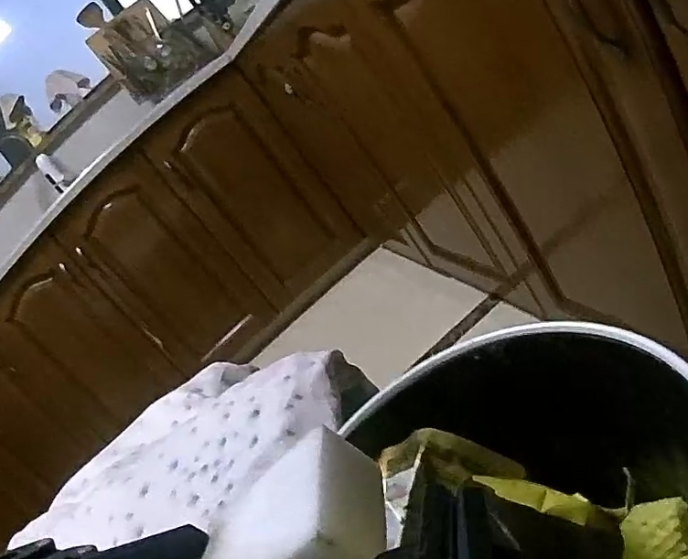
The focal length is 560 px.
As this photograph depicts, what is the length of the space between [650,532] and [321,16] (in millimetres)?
816

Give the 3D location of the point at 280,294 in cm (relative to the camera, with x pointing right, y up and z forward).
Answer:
(-19.5, -4.2, 172.4)

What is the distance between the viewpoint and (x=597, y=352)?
217 mm

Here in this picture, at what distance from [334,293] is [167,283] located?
50.6 cm

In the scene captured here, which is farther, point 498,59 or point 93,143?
point 93,143

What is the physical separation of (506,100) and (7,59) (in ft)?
7.112

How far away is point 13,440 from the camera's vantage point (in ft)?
5.030

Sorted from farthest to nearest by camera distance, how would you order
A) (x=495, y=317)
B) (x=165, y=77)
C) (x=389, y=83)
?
(x=165, y=77)
(x=495, y=317)
(x=389, y=83)

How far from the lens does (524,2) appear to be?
16.85 inches

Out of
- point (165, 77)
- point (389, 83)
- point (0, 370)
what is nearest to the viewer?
point (389, 83)

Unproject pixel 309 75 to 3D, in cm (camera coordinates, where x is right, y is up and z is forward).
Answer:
(-7.9, 40.9, 108.3)

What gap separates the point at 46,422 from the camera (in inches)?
61.42

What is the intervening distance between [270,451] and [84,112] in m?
1.925

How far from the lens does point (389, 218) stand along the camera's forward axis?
1393mm

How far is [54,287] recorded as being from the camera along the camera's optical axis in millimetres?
1503

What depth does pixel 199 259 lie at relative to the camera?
162.1cm

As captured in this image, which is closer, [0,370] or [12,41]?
[0,370]

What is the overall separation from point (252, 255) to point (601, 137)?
1299 mm

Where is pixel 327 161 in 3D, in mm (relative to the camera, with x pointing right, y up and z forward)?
(-51, 315, 1490)

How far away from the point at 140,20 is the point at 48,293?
3.190 ft

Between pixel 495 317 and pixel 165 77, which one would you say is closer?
pixel 495 317

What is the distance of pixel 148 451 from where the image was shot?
1.626 feet

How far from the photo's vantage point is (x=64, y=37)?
75.59 inches
